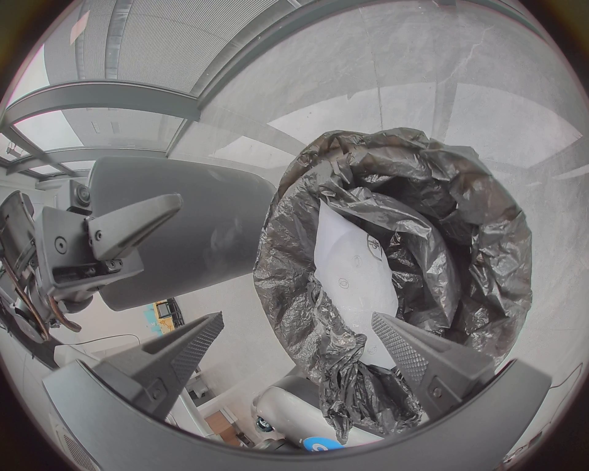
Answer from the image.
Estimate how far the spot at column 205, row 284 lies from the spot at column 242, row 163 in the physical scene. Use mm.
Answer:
469 millimeters
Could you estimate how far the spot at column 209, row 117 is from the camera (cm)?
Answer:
78.6 centimeters
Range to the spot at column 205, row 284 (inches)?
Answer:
12.6 inches
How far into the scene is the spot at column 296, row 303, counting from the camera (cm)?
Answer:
16.9 centimeters
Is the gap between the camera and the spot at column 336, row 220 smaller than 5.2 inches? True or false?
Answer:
True
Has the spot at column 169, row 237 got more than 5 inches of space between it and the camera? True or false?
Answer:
True
